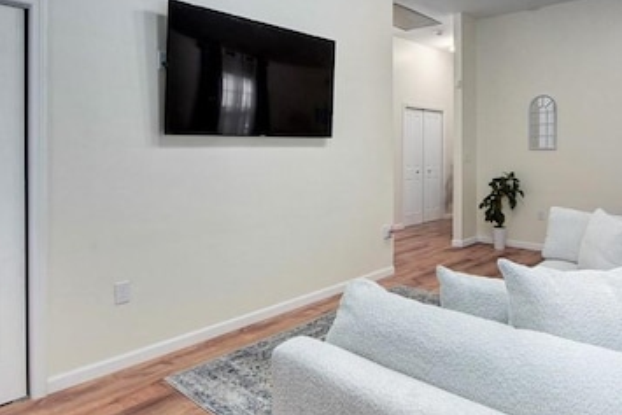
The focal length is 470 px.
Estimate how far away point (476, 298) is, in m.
1.403
